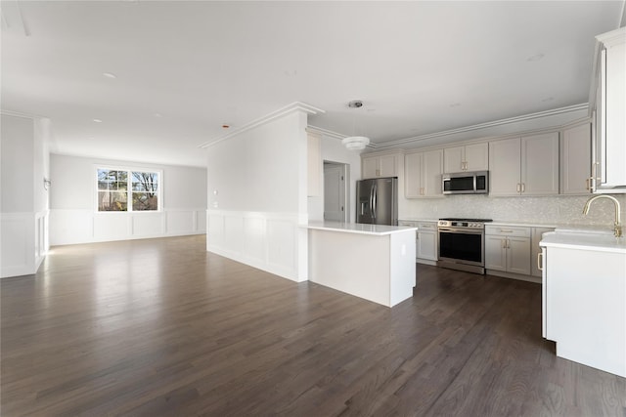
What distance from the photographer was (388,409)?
1560 millimetres

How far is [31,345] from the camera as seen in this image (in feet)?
7.41

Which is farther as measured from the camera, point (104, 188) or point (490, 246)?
point (104, 188)

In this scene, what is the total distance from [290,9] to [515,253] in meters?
4.60

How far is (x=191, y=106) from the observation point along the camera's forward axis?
4.02 m

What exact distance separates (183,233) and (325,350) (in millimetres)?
9461

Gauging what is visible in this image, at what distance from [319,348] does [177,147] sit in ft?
21.3

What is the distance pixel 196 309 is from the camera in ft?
10.0

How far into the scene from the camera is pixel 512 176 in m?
4.36

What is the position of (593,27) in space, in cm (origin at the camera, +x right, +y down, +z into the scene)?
(238, -153, 223)

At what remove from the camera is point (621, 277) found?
73.5 inches

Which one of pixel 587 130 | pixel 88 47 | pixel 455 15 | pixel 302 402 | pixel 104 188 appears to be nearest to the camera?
pixel 302 402

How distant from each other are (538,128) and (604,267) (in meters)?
3.41

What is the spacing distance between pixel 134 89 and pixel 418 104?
3921 millimetres

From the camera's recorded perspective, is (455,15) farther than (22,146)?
No

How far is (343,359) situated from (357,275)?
4.88 feet

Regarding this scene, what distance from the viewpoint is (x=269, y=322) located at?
107 inches

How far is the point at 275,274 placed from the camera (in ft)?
14.8

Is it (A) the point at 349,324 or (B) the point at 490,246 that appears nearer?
(A) the point at 349,324

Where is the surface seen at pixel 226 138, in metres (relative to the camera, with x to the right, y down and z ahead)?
(-1.91, -1.56, 5.81)

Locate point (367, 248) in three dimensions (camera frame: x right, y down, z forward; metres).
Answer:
(0.69, 0.51, 3.35)

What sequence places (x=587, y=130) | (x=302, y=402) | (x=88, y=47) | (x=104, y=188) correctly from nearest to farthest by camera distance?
(x=302, y=402) → (x=88, y=47) → (x=587, y=130) → (x=104, y=188)

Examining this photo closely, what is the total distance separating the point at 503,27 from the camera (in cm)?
222
